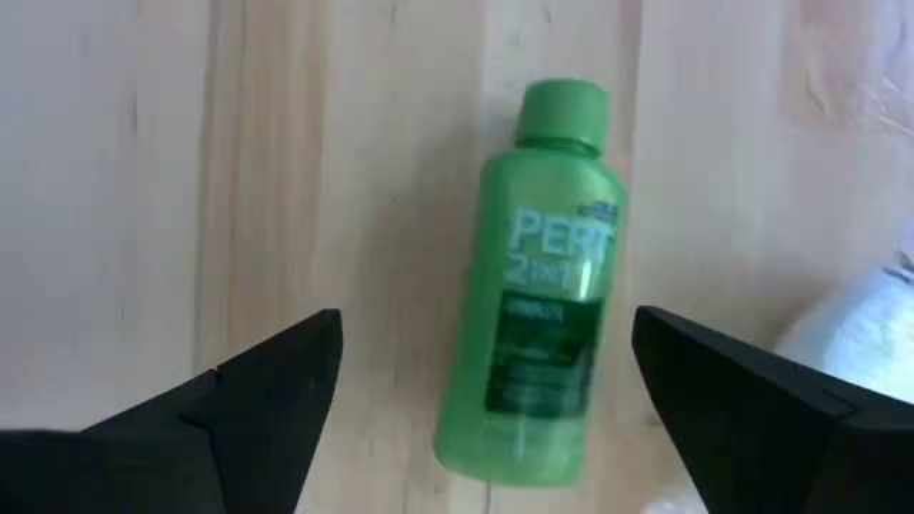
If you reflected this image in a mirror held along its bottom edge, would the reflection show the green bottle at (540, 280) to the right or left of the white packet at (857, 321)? Left.
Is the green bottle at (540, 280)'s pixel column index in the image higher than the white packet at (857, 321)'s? No.
